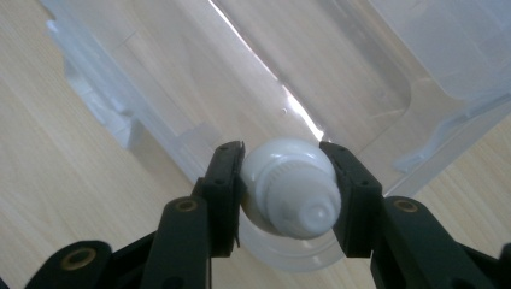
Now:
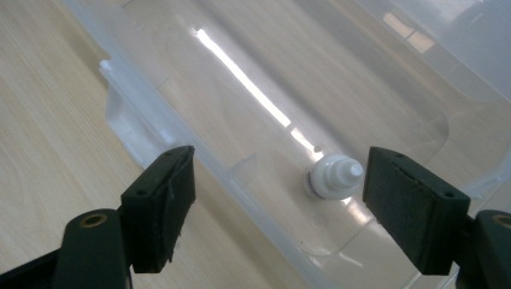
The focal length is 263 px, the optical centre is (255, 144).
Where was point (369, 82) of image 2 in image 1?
[340, 46]
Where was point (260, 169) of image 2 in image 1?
[226, 129]
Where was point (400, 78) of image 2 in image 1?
[372, 44]
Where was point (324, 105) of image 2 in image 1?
[292, 68]
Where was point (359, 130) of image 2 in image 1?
[324, 96]
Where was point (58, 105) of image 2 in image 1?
[20, 56]
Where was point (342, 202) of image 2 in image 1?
hidden
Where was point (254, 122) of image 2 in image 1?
[222, 83]
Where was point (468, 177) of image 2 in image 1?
[420, 145]
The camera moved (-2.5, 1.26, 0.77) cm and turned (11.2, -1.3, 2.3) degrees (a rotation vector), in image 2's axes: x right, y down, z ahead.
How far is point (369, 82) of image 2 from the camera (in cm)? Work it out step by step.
In image 1: (340, 46)
Lens distortion: small
Corrected for the turn = (340, 46) rotated by (-11.2, 1.3, -2.3) degrees = (339, 98)
Shift in x = 339 - 369 = -30 px
Pixels from centre = 339 - 255 = 84 px
Depth = (focal length × move right - pixels from centre × move ahead) / shift = (263 × (-2.5) - 84 × 0.77) / (-30) = (-657.5 - 64.68) / (-30) = -722.18 / (-30) = 24.1 cm
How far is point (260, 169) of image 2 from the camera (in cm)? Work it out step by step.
In image 1: (226, 129)
Lens distortion: small
Corrected for the turn = (226, 129) rotated by (-11.2, 1.3, -2.3) degrees = (232, 182)
Shift in x = 232 - 260 = -28 px
Pixels from centre = 232 - 255 = -23 px
Depth = (focal length × move right - pixels from centre × move ahead) / shift = (263 × (-2.5) - (-23) × 0.77) / (-28) = (-657.5 - (-17.71)) / (-28) = -639.79 / (-28) = 22.8 cm
